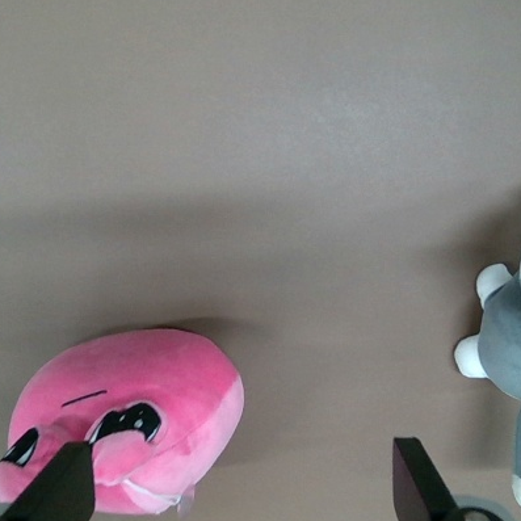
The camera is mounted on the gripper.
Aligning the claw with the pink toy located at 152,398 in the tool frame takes 7.4 cm to the left and 5.6 cm down.
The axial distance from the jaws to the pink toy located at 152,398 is 18.5 cm.
